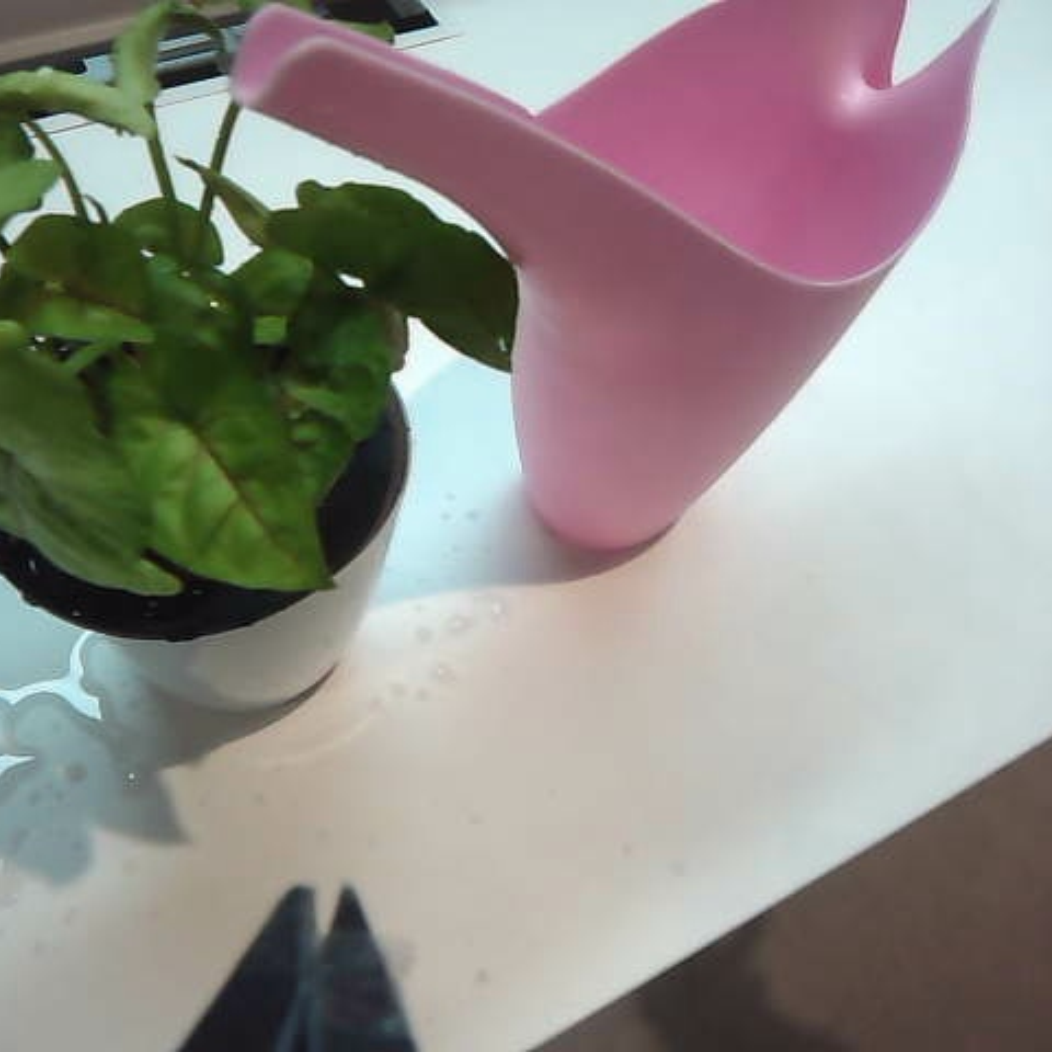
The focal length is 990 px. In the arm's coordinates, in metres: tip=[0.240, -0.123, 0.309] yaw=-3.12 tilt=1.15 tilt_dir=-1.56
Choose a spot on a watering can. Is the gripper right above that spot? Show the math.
Watering can: at (638, 250)
Going straight down, the gripper lands: below the picture
Gap right in the picture ≈ 0.064 m
Gap up in the picture ≈ 0.185 m
Picture right, in the arm's axes = (cos(yaw), sin(yaw)) = (cos(-3.12), sin(-3.12)) = (-1.000, -0.022)
Picture up, in the arm's axes = (-sin(yaw), cos(yaw)) = (0.022, -1.000)
Move = gap right × picture right + gap up × picture up = 0.064 × (-1.000, -0.022) + 0.185 × (0.022, -1.000) = (-0.060, -0.186) m
Target = tip + move = (0.240, -0.123) + (-0.060, -0.186) = (0.180, -0.309) m
Length of the move = √((-0.060)² + (-0.186)²) = 0.195 m
Lined up (within 0.02 m)? 0.195 ≥ 0.02, so no
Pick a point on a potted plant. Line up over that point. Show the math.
Potted plant: at (163, 421)
Going straight down, the gripper lands: below the picture
Gap right in the picture ≈ -0.048 m
Gap up in the picture ≈ 0.124 m
Picture right, in the arm's axes = (cos(yaw), sin(yaw)) = (cos(-3.12), sin(-3.12)) = (-1.000, -0.022)
Picture up, in the arm's axes = (-sin(yaw), cos(yaw)) = (0.022, -1.000)
Move = gap right × picture right + gap up × picture up = -0.048 × (-1.000, -0.022) + 0.124 × (0.022, -1.000) = (0.051, -0.123) m
Target = tip + move = (0.240, -0.123) + (0.051, -0.123) = (0.291, -0.246) m
Length of the move = √(0.051² + (-0.123)²) = 0.133 m
Lined up to begin with (within 0.02 m)? 0.133 ≥ 0.02, so no
